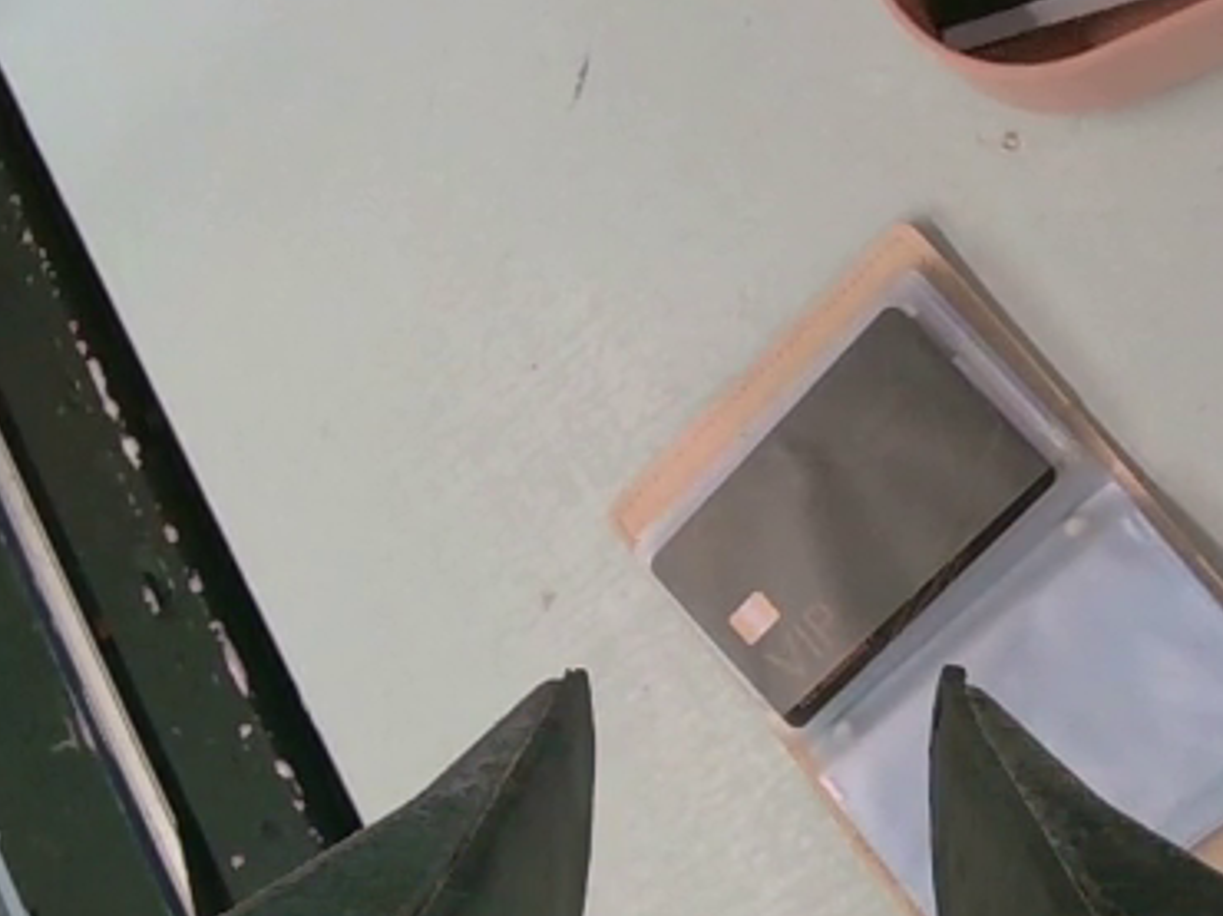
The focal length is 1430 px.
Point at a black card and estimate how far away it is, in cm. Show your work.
Location: (890, 474)
Opposite edges: (717, 647), (977, 387)
Size in the image = sqrt((977 - 717)^2 + (647 - 387)^2) = 368 px
Physical size ≈ 8.5 cm
Depth = focal length * physical size / size in the image = 1430 * 8.5 / 368 = 33.0 cm
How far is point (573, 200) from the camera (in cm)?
36.7
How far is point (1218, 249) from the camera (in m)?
0.300
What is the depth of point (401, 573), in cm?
39.2
